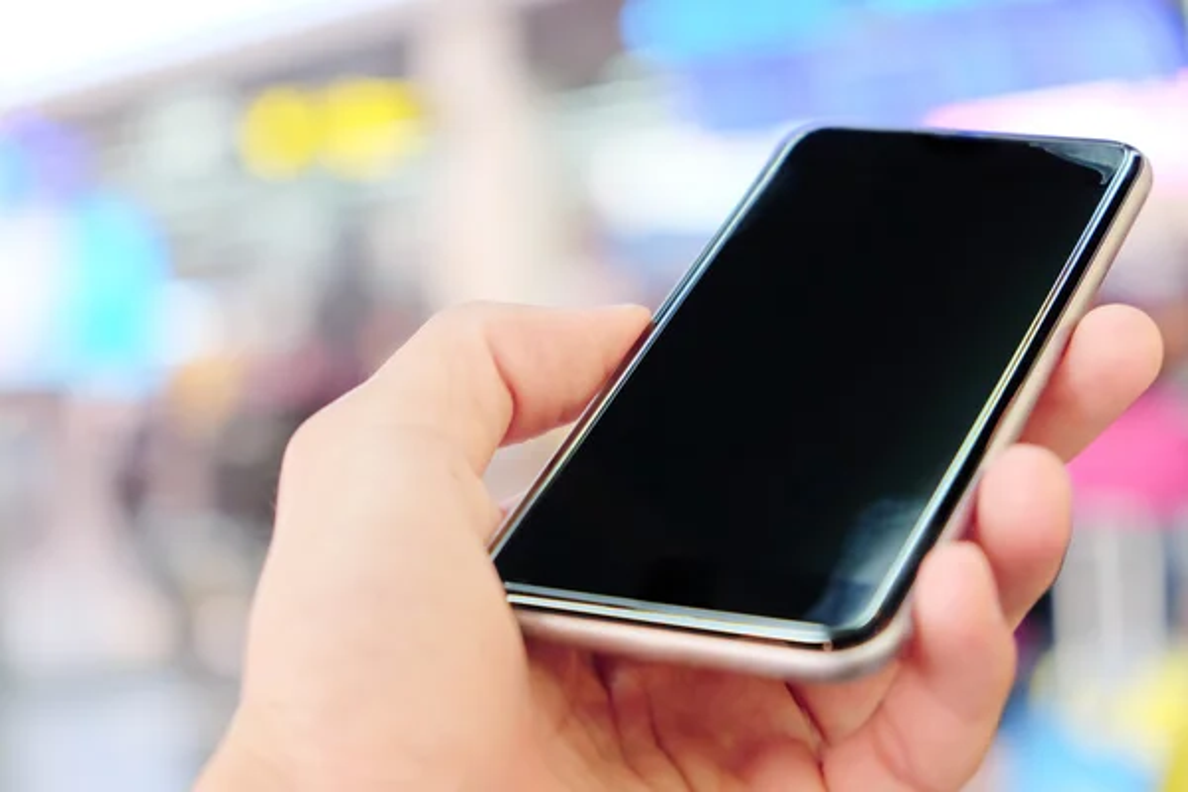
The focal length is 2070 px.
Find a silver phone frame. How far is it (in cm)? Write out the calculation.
Pixel: (771, 642)
Edge pixels: (616, 654), (1151, 173)
Size in pixels = sqrt((1151 - 616)**2 + (654 - 173)**2) = 719 px
Actual size ~ 12.2 cm
Depth = focal length * actual size / size in pixels = 2070 * 12.2 / 719 = 35.1 cm
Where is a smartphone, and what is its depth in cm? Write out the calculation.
Pixel: (818, 400)
Edge pixels: (581, 644), (1068, 139)
Size in pixels = sqrt((1068 - 581)**2 + (644 - 139)**2) = 702 px
Actual size ~ 13.1 cm
Depth = focal length * actual size / size in pixels = 2070 * 13.1 / 702 = 38.6 cm
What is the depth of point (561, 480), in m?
0.391
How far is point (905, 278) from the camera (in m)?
0.401
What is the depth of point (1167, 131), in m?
0.536
